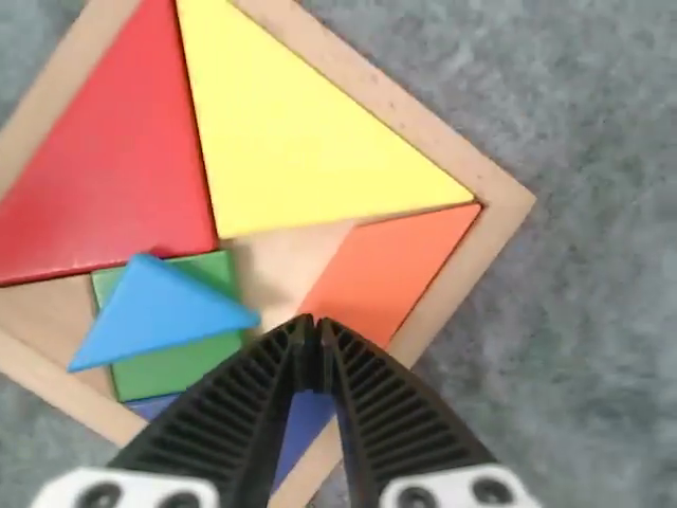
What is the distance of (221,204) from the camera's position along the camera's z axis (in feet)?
0.418

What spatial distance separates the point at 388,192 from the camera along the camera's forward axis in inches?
5.08

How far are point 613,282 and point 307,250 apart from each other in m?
0.091

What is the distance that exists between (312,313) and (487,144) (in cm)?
6.9

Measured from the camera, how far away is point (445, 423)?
0.088 metres

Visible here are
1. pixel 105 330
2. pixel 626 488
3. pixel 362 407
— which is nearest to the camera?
pixel 362 407

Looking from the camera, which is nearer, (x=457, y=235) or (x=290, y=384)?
(x=290, y=384)

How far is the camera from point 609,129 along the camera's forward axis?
0.138 metres

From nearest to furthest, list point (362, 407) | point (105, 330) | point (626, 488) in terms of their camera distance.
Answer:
point (362, 407) → point (105, 330) → point (626, 488)

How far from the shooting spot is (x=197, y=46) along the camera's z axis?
0.399 ft

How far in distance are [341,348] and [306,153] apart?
0.051 meters

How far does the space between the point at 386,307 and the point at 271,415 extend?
0.050 metres

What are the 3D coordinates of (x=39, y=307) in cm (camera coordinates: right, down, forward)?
(-7.8, 1.6, 12.9)

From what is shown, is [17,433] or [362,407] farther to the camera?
[17,433]

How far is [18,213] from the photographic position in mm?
125

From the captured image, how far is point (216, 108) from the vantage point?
0.124 metres

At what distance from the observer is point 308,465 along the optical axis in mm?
138

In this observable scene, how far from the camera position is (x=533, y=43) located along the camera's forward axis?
0.438ft

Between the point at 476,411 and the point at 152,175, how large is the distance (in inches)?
4.51

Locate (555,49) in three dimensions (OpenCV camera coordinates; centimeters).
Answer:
(6.2, -5.5, 13.4)

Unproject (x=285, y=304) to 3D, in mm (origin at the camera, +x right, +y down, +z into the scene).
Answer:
(-14, 16, 135)

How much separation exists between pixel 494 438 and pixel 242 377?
0.087 metres
